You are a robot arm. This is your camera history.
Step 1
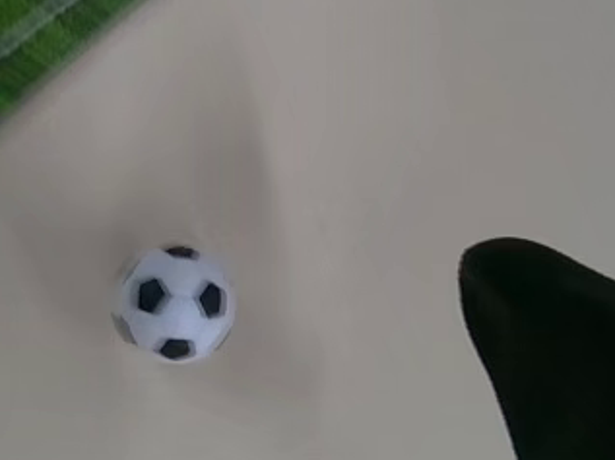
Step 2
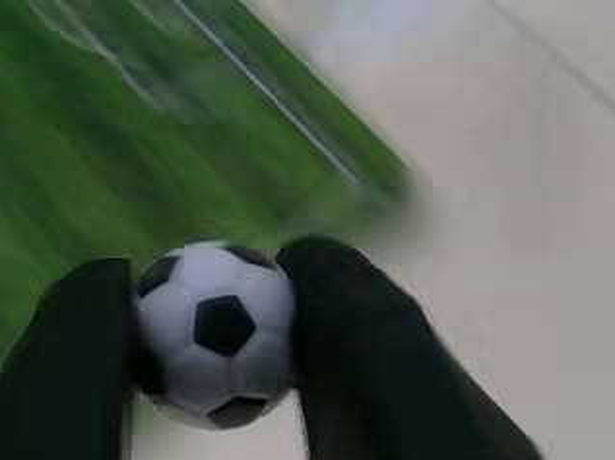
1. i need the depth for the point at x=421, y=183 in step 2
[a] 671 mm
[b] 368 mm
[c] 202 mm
c
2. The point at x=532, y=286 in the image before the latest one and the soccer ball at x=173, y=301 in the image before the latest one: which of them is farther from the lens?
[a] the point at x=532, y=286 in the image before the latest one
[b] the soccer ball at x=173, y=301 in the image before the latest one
b
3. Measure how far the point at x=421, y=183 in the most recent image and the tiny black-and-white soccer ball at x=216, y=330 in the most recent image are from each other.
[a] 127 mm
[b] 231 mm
a
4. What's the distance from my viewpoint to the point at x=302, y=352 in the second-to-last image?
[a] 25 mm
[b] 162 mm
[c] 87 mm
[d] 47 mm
b
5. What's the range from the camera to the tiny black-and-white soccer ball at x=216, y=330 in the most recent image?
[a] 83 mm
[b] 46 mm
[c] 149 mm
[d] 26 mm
a
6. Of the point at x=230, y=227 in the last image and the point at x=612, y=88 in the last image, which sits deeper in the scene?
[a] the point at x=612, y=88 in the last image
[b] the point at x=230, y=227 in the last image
a
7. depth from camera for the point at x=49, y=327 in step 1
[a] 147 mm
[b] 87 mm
a
